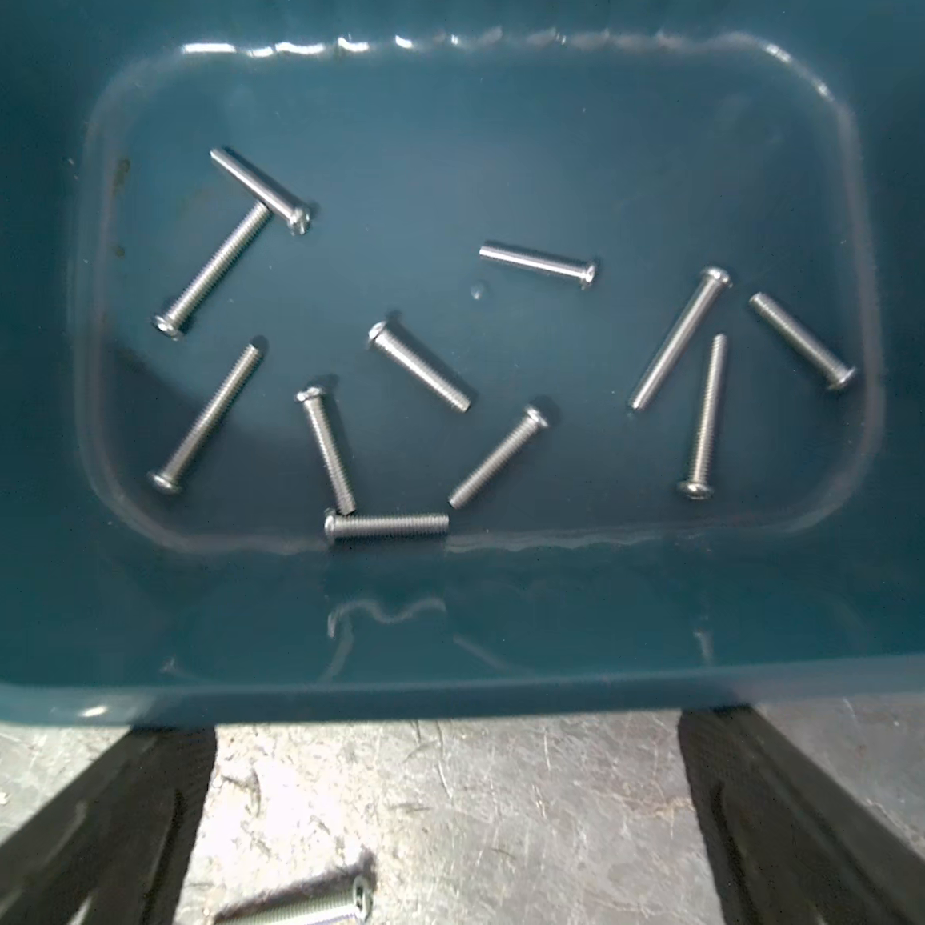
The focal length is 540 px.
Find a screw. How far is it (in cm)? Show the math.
Pixel: (716, 279)
Opposite edges: (630, 406), (721, 269)
Apparent size = √((721 - 630)² + (406 - 269)²) = 164 px
True size ≈ 4.4 cm
Depth = focal length × true size / apparent size = 540 × 4.4 / 164 = 14.5 cm
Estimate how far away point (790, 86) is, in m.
0.15
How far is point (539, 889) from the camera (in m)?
0.14
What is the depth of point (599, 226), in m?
0.15
